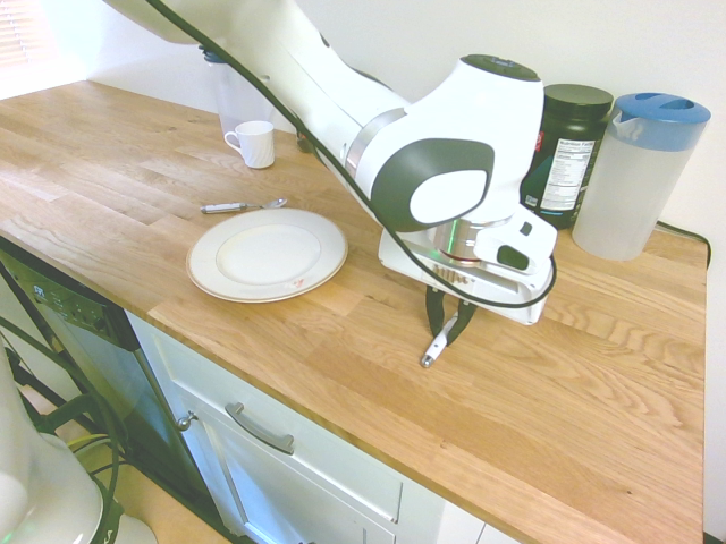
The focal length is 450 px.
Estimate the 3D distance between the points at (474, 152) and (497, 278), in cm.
17.0
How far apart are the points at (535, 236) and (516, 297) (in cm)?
7.0
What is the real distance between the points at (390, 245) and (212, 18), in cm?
33.4
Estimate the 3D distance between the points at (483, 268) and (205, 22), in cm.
34.4
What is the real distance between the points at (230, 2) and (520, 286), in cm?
36.0
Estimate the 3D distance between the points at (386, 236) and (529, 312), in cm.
17.7
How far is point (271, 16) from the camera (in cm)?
31.6
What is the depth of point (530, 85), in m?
0.346
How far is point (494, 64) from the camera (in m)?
0.343
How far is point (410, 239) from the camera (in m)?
0.507
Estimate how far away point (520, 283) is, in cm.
45.7
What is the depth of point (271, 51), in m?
0.339
